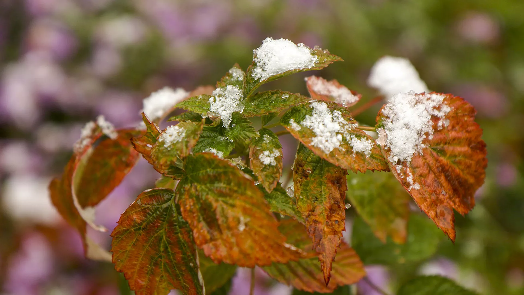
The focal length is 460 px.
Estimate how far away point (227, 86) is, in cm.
19.5
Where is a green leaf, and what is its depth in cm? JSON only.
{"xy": [321, 202], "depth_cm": 17.2}
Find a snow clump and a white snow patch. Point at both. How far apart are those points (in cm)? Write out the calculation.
Snow clump: pixel (281, 58), depth ≈ 18.5 cm
White snow patch: pixel (410, 124), depth ≈ 17.8 cm
Gap across the image ≈ 5.6 cm
Depth gap = 18.5 - 17.8 = 0.7 cm
Total distance = √(gap across the image² + depth gap²) = √(5.6² + 0.7²) = 5.6 cm
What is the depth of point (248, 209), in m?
0.16
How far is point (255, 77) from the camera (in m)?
0.19
